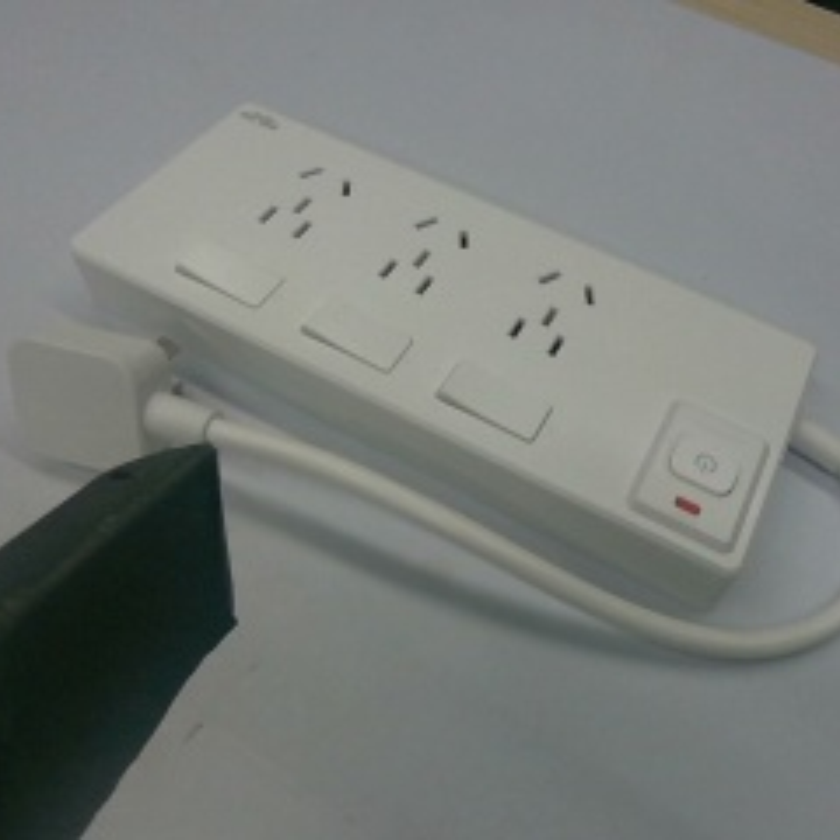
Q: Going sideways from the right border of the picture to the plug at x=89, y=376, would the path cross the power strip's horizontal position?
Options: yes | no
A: yes
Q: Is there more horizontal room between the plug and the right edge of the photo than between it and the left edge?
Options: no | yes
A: yes
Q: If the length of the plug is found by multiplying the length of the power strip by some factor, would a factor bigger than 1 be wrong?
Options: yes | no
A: yes
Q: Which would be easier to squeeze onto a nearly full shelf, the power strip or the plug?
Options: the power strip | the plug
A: the plug
